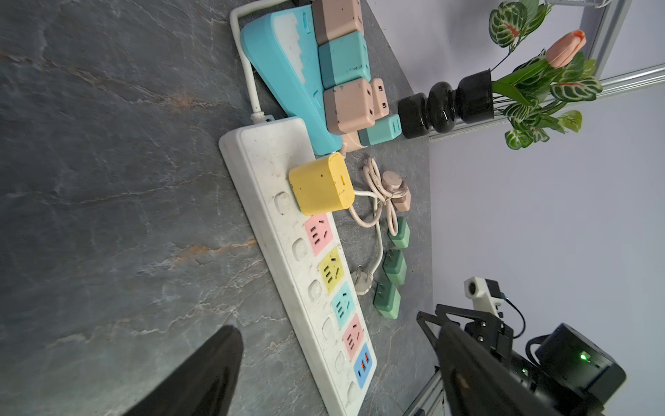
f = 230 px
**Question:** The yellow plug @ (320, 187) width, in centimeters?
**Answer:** Probably around 4.8 centimeters.

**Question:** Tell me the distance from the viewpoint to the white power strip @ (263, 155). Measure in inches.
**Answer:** I'd say 7.1 inches.

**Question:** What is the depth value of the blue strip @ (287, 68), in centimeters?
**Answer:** 19.2 centimeters from the camera.

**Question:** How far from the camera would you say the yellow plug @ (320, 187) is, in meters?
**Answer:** Approximately 0.185 meters.

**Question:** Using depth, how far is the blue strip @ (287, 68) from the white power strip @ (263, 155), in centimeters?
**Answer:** 7.2 centimeters

